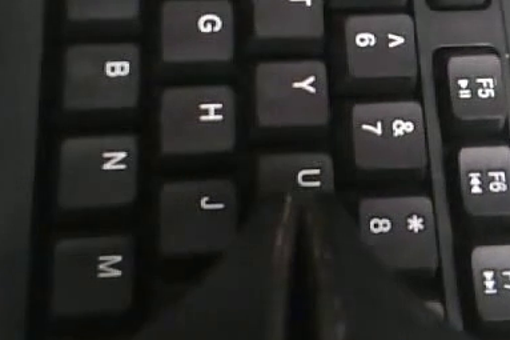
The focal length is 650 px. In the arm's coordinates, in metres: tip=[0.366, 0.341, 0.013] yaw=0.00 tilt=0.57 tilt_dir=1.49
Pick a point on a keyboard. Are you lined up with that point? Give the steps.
Keyboard: pixel (165, 11)
Spot straight below the gripper: (297, 274)
Error right in the picture ≈ -0.028 m
Error up in the picture ≈ 0.052 m
Picture right, in the arm's axes = (cos(yaw), sin(yaw)) = (cos(0.00), sin(0.00)) = (1.000, 0.000)
Picture up, in the arm's axes = (-sin(yaw), cos(yaw)) = (0.000, 1.000)
Move = error right * picture right + error up * picture up = -0.028 * (1.000, 0.000) + 0.052 * (0.000, 1.000) = (-0.028, 0.052) m
Target = tip + move = (0.366, 0.341) + (-0.028, 0.052) = (0.338, 0.393) m
Distance to move = sqrt((-0.028)^2 + 0.052^2) = 0.059 m
Lined up (within 0.02 m)? 0.059 >= 0.02, so no
